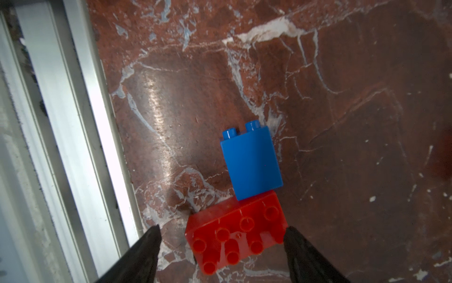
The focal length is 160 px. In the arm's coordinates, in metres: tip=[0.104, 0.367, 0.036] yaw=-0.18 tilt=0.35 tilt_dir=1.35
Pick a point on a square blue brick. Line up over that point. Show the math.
Square blue brick: pixel (251, 161)
Where the gripper would land: (218, 226)
Gap right in the image ≈ 0.021 m
Gap up in the image ≈ 0.038 m
Image right, in the arm's axes = (cos(yaw), sin(yaw)) = (cos(-0.18), sin(-0.18)) = (0.984, -0.179)
Image up, in the arm's axes = (-sin(yaw), cos(yaw)) = (0.179, 0.984)
Move = gap right · image right + gap up · image up = 0.021 · (0.984, -0.179) + 0.038 · (0.179, 0.984) = (0.027, 0.034) m
Target = tip + move = (0.104, 0.367) + (0.027, 0.034) = (0.131, 0.401) m
Length of the move = √(0.027² + 0.034²) = 0.043 m
Already lined up (within 0.02 m)? 0.043 ≥ 0.02, so no
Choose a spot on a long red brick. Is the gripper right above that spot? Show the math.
Long red brick: pixel (236, 235)
Where the gripper would land: (218, 226)
Gap right in the image ≈ 0.012 m
Gap up in the image ≈ -0.007 m
Image right, in the arm's axes = (cos(yaw), sin(yaw)) = (cos(-0.18), sin(-0.18)) = (0.984, -0.179)
Image up, in the arm's axes = (-sin(yaw), cos(yaw)) = (0.179, 0.984)
Move = gap right · image right + gap up · image up = 0.012 · (0.984, -0.179) + (-0.007) · (0.179, 0.984) = (0.011, -0.009) m
Target = tip + move = (0.104, 0.367) + (0.011, -0.009) = (0.115, 0.358) m
Length of the move = √(0.011² + (-0.009)²) = 0.014 m
Lined up (within 0.02 m)? 0.014 < 0.02, so yes
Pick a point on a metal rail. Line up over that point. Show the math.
Metal rail: pixel (73, 122)
Where the gripper would land: (218, 226)
Gap right in the image ≈ -0.099 m
Gap up in the image ≈ 0.061 m
Image right, in the arm's axes = (cos(yaw), sin(yaw)) = (cos(-0.18), sin(-0.18)) = (0.984, -0.179)
Image up, in the arm's axes = (-sin(yaw), cos(yaw)) = (0.179, 0.984)
Move = gap right · image right + gap up · image up = -0.099 · (0.984, -0.179) + 0.061 · (0.179, 0.984) = (-0.086, 0.078) m
Target = tip + move = (0.104, 0.367) + (-0.086, 0.078) = (0.018, 0.445) m
Length of the move = √((-0.086)² + 0.078²) = 0.116 m
Already lined up (within 0.02 m)? 0.116 ≥ 0.02, so no
